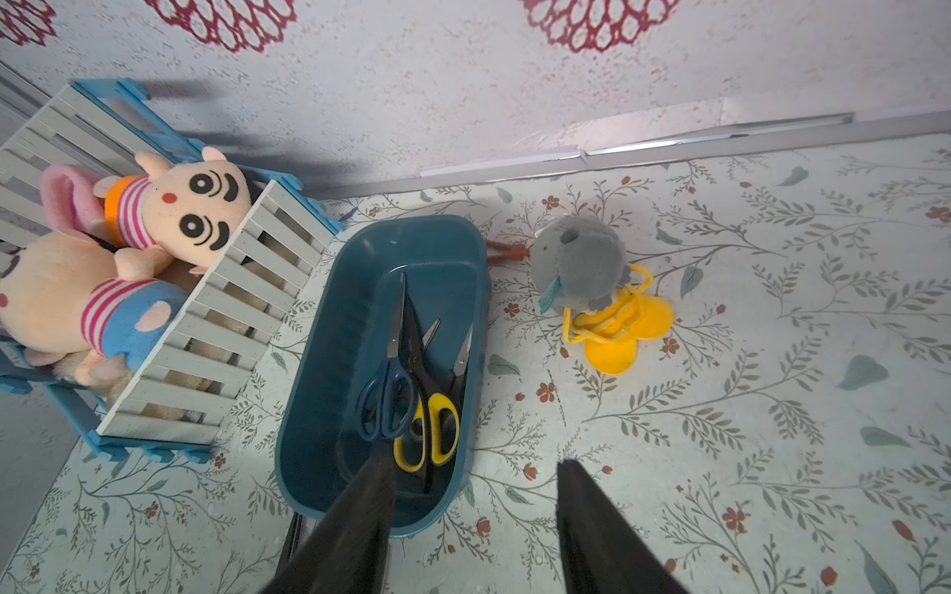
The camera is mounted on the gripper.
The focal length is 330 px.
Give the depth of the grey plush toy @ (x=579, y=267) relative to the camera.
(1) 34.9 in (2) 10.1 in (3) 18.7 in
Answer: 2
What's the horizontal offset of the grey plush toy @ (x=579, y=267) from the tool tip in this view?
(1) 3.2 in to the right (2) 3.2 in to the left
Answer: 1
